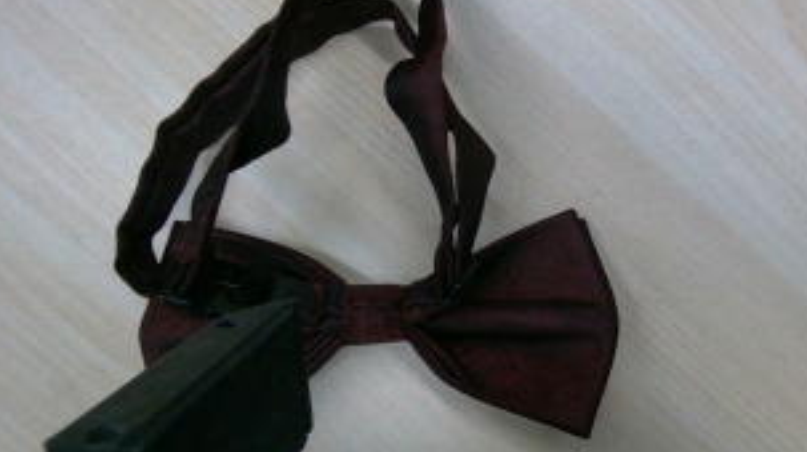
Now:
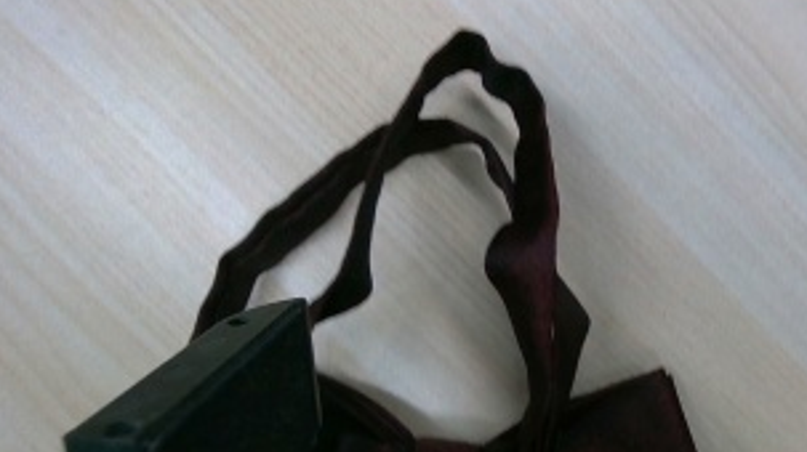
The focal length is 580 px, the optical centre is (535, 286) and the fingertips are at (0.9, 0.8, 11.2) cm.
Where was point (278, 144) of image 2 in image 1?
[210, 33]
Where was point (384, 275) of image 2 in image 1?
[314, 144]
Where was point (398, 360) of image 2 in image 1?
[331, 223]
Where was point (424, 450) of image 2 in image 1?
[354, 291]
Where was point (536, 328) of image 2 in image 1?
[435, 142]
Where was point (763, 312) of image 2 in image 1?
[667, 158]
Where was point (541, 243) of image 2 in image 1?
[429, 63]
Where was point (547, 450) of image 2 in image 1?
[458, 270]
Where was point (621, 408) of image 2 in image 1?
[534, 246]
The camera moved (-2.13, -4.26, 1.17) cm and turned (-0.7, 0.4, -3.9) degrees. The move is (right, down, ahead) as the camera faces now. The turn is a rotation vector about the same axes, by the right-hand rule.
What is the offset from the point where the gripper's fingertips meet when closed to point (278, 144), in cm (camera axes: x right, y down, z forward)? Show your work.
Match in image 1: (210, 33)
Lens distortion: small
Without the rotation = (210, 33) rotated by (0.7, -0.4, 3.9) degrees = (221, 2)
Shift in y = 2 − 144 = -142 px
Pixels from centre = 2 − 286 = -284 px
Depth = (focal length × move down − pixels from centre × move ahead) / shift = (580 × (-4.26) − (-284) × 1.17) / (-142) = (-2470.8 − (-332.28)) / (-142) = -2138.52 / (-142) = 15.1 cm
Right of the camera = (x − centre x) × depth / focal length = (278 − 535) × 15.1 / 580 = -6.7 cm
Down from the camera = (y − centre y) × depth / focal length = (144 − 286) × 15.1 / 580 = -3.7 cm
Offset = (right, down, depth) − fingertips = (-6.7, -3.7, 15.1) − (0.9, 0.8, 11.2) = (-7.6, -4.5, 3.9) cm
Would the fingertips close on that exact spot? no
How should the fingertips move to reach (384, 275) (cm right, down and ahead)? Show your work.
Match in image 1: (314, 144)
Lens distortion: small
Without the rotation = (314, 144) rotated by (0.7, -0.4, 3.9) degrees = (319, 121)
Shift in y = 121 − 275 = -154 px
Pixels from centre = 121 − 286 = -165 px
Depth = (focal length × move down − pixels from centre × move ahead) / shift = (580 × (-4.26) − (-165) × 1.17) / (-154) = (-2470.8 − (-193.05)) / (-154) = -2277.75 / (-154) = 14.8 cm
Right of the camera = (x − centre x) × depth / focal length = (384 − 535) × 14.8 / 580 = -3.9 cm
Down from the camera = (y − centre y) × depth / focal length = (275 − 286) × 14.8 / 580 = -0.3 cm
Offset = (right, down, depth) − fingertips = (-3.9, -0.3, 14.8) − (0.9, 0.8, 11.2) = (-4.8, -1.1, 3.6) cm
Would the fingertips close on that exact spot? no
